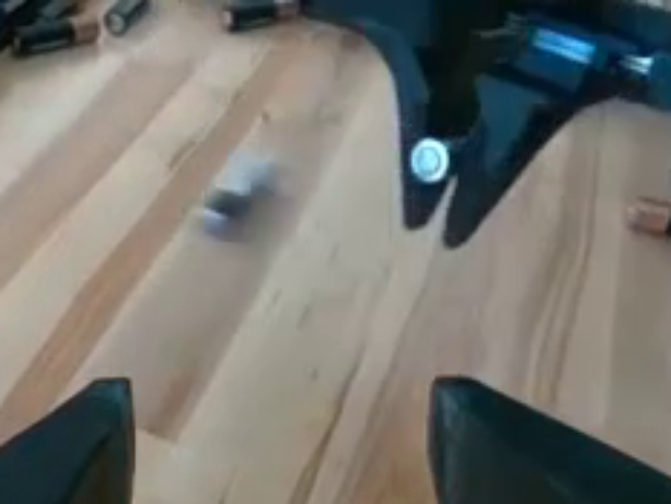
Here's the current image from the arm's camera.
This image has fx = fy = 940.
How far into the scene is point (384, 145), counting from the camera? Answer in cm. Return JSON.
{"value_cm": 46.5}

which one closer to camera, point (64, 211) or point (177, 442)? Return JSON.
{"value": "point (177, 442)"}

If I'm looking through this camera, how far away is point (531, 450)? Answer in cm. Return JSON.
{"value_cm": 8.8}

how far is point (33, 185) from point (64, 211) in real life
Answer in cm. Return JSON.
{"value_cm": 2.3}

